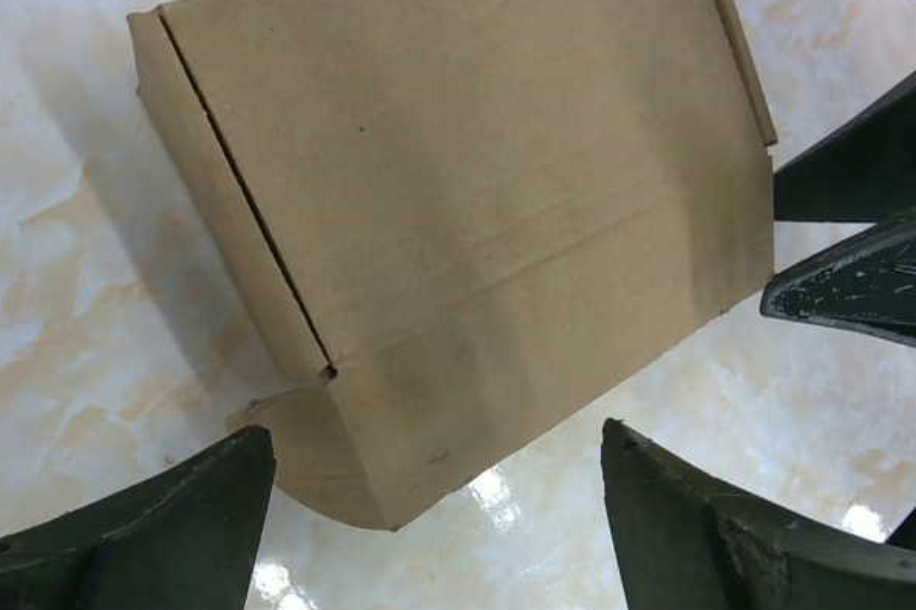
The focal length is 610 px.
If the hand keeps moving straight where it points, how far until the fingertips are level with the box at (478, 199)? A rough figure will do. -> 2 in.
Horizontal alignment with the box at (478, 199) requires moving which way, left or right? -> Right.
